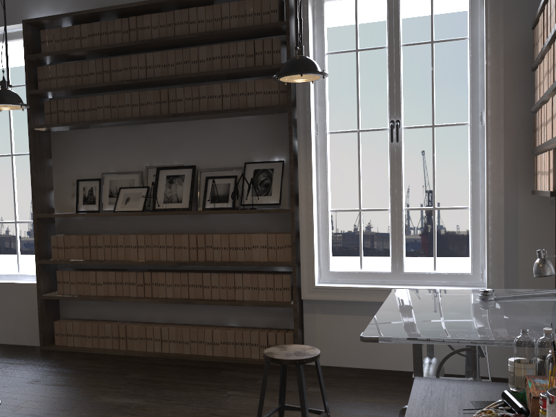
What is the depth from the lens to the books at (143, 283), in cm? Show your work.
Edge pixels: (143, 272), (144, 297)
True size parallel to the image plane ≈ 21.9 cm
Size in pixels = √((144 - 143)² + (297 - 272)²) = 25 px
Focal length ≈ 610 px
Depth = focal length × true size / size in pixels = 610 × 21.9 / 25 = 534.4 cm
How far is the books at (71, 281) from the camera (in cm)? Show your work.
Edge pixels: (70, 270), (70, 294)
True size parallel to the image plane ≈ 22.7 cm
Size in pixels = 294 - 270 = 24 px
Depth = focal length × true size / size in pixels = 610 × 22.7 / 24 = 577.0 cm
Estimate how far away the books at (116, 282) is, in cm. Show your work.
Edge pixels: (115, 271), (116, 296)
True size parallel to the image plane ≈ 22.1 cm
Size in pixels = √((116 - 115)² + (296 - 271)²) = 25 px
Depth = focal length × true size / size in pixels = 610 × 22.1 / 25 = 539.2 cm
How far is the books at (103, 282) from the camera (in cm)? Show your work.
Edge pixels: (102, 271), (102, 295)
True size parallel to the image plane ≈ 22.4 cm
Size in pixels = 295 - 271 = 24 px
Depth = focal length × true size / size in pixels = 610 × 22.4 / 24 = 569.3 cm
